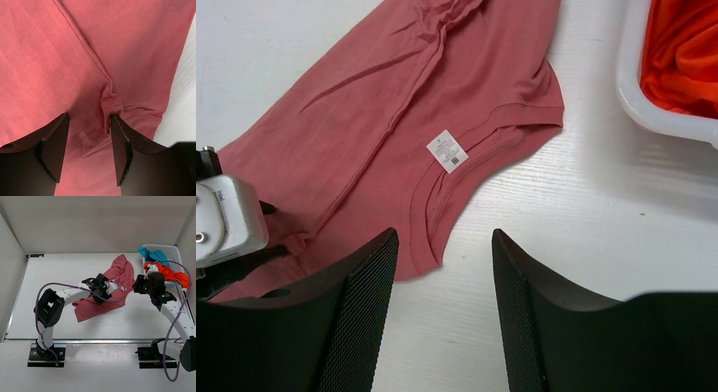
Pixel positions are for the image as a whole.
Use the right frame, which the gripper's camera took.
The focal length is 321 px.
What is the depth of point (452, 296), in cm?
30.7
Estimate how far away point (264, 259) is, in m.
0.272
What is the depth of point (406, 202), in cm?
32.1
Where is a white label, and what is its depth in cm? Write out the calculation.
Location: (447, 151)
Edges: (437, 160), (457, 143)
Apparent size = √((457 - 437)² + (160 - 143)²) = 26 px
True size ≈ 2.6 cm
Depth = focal length · true size / apparent size = 321 · 2.6 / 26 = 32.1 cm
